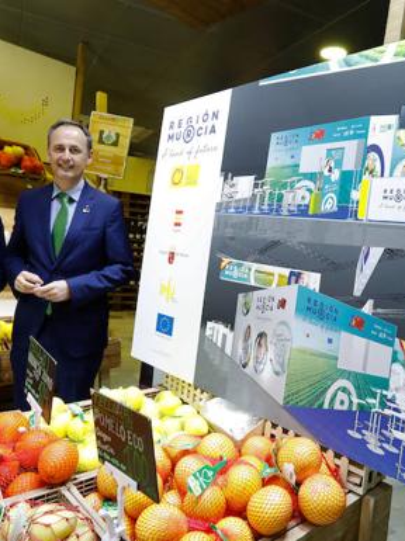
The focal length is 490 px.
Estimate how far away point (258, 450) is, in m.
1.389
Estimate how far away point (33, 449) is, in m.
1.303
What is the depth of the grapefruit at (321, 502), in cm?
115.8
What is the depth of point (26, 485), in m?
1.221
